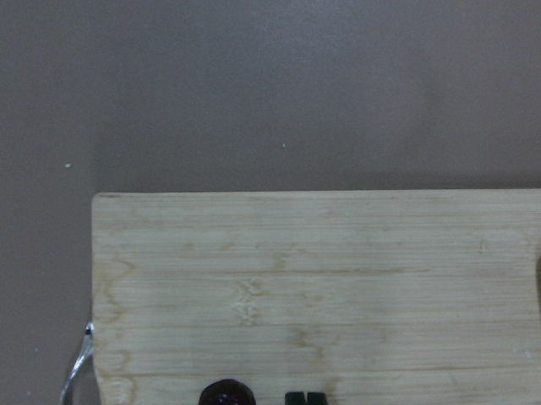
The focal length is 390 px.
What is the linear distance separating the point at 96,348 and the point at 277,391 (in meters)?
0.09

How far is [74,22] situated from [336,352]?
0.702 ft

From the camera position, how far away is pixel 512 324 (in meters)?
0.19

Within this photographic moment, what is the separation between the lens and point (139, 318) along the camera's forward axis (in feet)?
0.61

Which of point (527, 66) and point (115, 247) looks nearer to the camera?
point (115, 247)

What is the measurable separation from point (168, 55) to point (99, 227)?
0.10 meters

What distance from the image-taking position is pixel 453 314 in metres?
0.19

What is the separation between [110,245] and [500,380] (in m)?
0.20

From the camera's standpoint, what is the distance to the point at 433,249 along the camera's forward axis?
0.19 meters

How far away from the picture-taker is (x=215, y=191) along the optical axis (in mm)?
203

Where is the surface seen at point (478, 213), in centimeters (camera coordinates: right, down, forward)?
(10.1, 0.6, 19.0)

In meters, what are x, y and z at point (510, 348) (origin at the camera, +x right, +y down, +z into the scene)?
(0.116, 0.071, 0.189)

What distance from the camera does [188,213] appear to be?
189 millimetres

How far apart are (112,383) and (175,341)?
0.118 ft

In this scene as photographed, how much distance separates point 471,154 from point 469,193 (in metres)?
0.03

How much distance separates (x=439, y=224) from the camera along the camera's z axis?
19.0 centimetres

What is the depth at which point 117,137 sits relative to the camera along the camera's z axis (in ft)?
0.66

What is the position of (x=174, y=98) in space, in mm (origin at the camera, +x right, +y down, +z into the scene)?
(-50, -54, 203)

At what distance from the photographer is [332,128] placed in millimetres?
205
